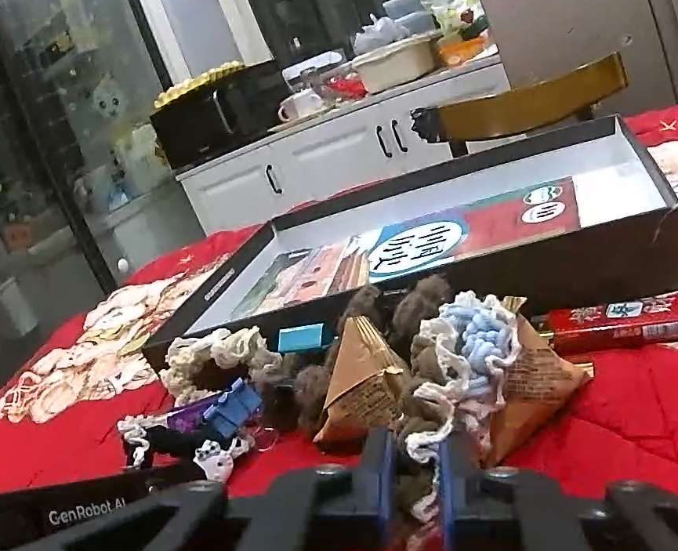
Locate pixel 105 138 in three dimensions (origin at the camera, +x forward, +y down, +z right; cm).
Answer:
(212.9, -53.8, -92.5)

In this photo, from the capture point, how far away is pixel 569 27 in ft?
3.955

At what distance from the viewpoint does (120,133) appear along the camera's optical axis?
2199mm

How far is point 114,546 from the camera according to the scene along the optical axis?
0.074 meters

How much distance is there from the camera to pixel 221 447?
26.0cm

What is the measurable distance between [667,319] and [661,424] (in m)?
0.055

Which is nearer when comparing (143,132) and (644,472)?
(644,472)

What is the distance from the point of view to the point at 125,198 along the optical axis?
2149 mm

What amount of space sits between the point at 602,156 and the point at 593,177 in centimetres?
3.3

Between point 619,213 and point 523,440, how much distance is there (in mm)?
184

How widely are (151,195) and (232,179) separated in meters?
0.380

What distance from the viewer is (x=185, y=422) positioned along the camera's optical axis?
0.269m

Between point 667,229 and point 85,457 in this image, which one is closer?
point 667,229

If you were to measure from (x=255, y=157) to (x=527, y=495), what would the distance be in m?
2.071

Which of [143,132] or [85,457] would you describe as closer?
[85,457]

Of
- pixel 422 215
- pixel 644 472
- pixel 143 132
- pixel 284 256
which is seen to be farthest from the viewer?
pixel 143 132

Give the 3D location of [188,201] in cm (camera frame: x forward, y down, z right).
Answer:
(241.4, -31.2, -64.0)

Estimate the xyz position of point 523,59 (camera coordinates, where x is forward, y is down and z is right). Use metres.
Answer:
(1.282, -0.523, 0.428)

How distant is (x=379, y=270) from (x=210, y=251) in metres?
0.369

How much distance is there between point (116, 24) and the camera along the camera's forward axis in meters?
2.245

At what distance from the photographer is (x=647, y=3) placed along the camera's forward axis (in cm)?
110.7

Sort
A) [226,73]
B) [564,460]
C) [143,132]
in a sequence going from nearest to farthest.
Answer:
[564,460]
[226,73]
[143,132]

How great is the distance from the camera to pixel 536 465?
0.181 meters
